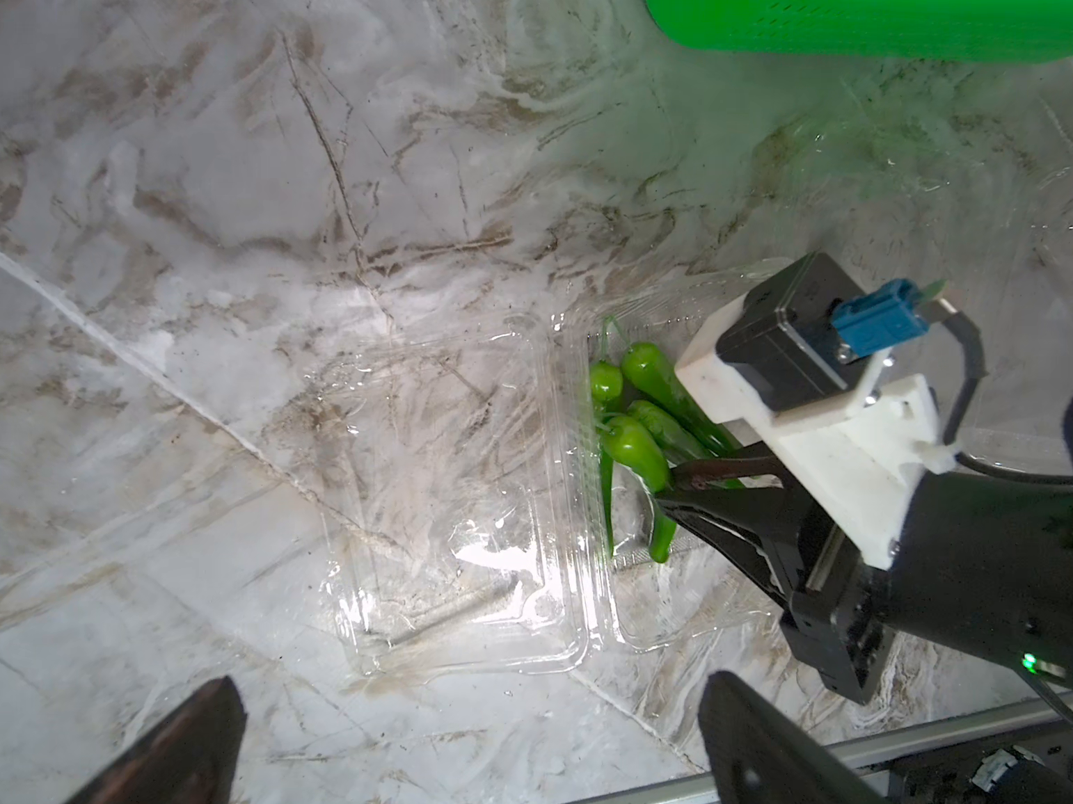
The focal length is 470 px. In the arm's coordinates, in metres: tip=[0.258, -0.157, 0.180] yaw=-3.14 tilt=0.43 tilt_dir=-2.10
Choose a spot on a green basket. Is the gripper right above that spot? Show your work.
Green basket: pixel (962, 30)
Where the gripper would land: (405, 499)
Offset right in the image ~ 0.273 m
Offset up in the image ~ 0.222 m
Image right, in the arm's axes = (cos(yaw), sin(yaw)) = (cos(-3.14), sin(-3.14)) = (-1.000, -0.002)
Image up, in the arm's axes = (-sin(yaw), cos(yaw)) = (0.002, -1.000)
Move = offset right * image right + offset up * image up = 0.273 * (-1.000, -0.002) + 0.222 * (0.002, -1.000) = (-0.273, -0.223) m
New position = tip + move = (0.258, -0.157) + (-0.273, -0.223) = (-0.015, -0.380) m
Length of the move = sqrt((-0.273)**2 + (-0.223)**2) = 0.353 m
Lined up (within 0.02 m)? 0.353 >= 0.02, so no
